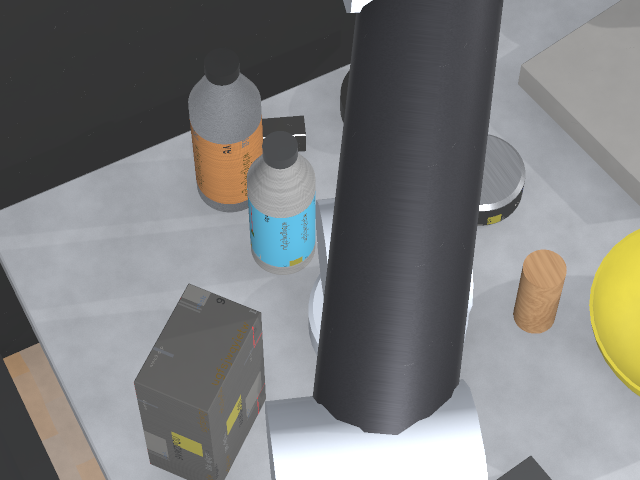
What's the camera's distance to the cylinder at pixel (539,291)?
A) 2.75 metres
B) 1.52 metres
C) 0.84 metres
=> B
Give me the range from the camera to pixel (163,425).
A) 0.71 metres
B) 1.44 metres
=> B
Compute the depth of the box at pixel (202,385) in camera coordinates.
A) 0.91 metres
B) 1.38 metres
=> B
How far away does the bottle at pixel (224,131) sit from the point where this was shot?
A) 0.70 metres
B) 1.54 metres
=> B
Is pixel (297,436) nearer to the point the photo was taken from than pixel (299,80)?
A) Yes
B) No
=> A
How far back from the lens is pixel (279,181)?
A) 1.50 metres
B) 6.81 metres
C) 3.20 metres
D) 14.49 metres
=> A
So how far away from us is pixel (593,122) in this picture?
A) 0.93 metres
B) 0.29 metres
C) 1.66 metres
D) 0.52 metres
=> C
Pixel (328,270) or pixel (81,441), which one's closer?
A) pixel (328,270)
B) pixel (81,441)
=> A
